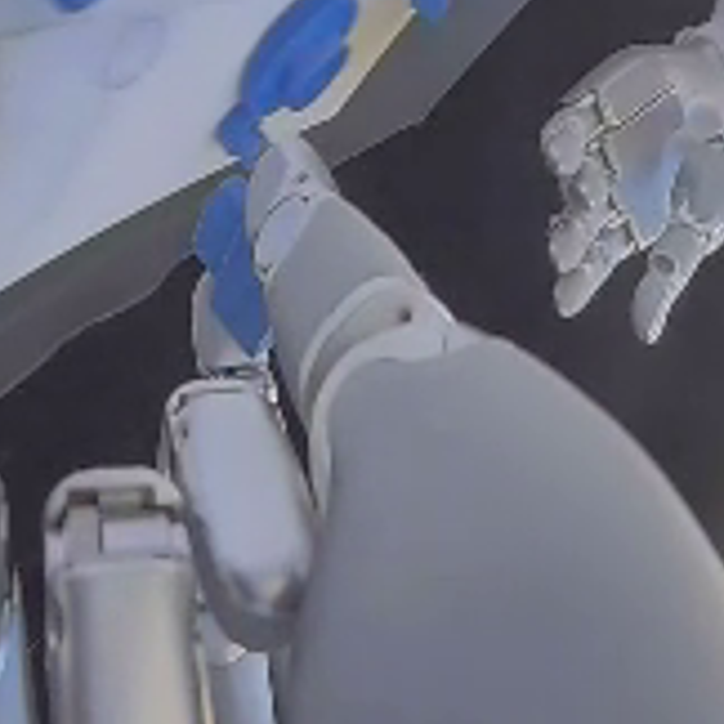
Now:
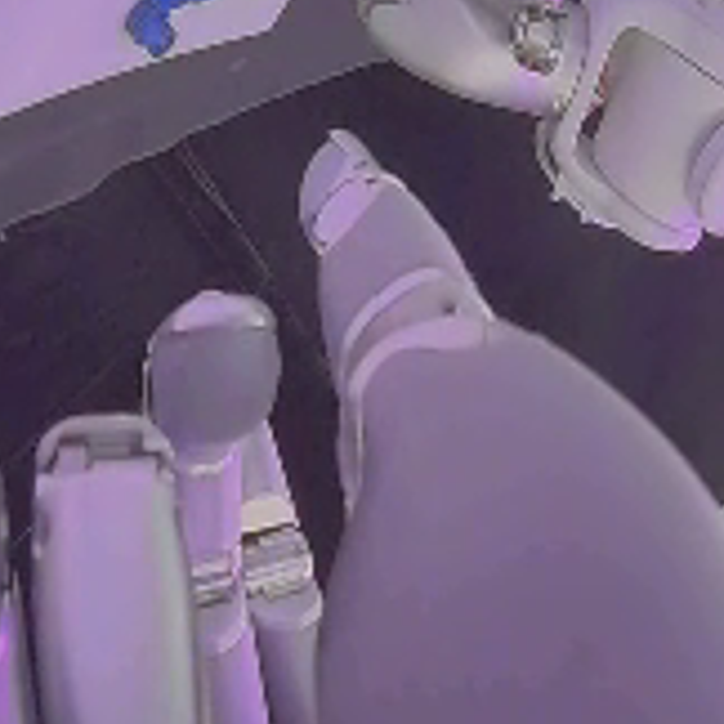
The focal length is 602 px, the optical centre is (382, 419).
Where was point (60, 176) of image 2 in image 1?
[126, 284]
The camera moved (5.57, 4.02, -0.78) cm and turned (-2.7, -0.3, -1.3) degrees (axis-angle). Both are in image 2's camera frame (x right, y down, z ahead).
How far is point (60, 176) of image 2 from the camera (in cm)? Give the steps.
Match in image 1: (126, 284)
Lens distortion: too large to triangulate
Estimated depth ≈ 33.3 cm
